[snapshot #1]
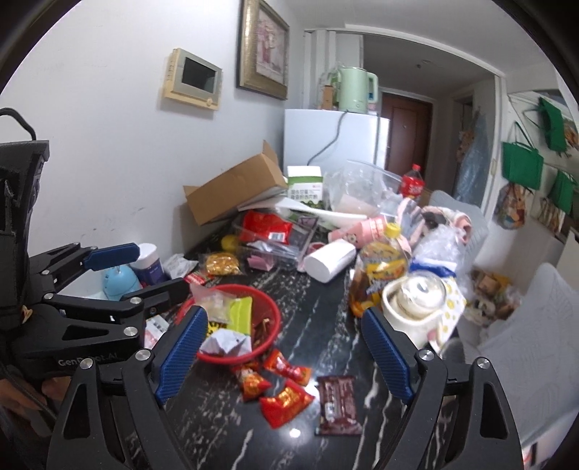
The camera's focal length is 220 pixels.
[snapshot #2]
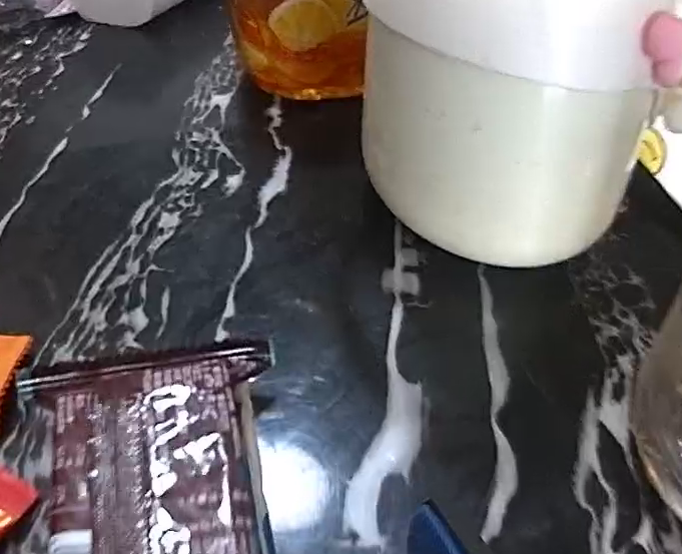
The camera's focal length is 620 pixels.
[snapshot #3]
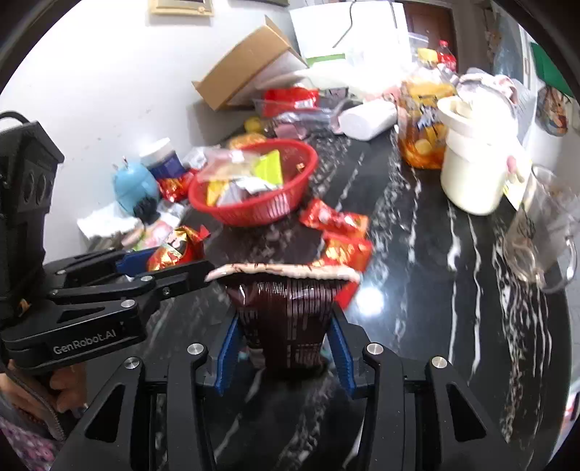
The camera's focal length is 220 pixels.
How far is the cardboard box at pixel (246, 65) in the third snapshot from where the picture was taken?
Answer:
Roughly 35.3 centimeters from the viewpoint.
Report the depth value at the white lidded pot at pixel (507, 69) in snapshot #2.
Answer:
Depth: 14.5 centimeters.
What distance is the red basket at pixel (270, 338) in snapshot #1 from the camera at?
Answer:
Around 32.0 centimeters.
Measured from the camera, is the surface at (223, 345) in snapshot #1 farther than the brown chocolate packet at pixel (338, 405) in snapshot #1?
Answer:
Yes.
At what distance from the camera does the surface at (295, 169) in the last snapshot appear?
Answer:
31.5 centimeters.
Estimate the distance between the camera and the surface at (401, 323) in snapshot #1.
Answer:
The camera is 26.6 centimeters from the surface at (401, 323) in snapshot #1.
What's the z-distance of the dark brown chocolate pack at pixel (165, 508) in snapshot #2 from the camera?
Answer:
Its depth is about 11.6 centimeters.
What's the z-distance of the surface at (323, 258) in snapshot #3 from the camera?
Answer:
Roughly 19.9 centimeters.
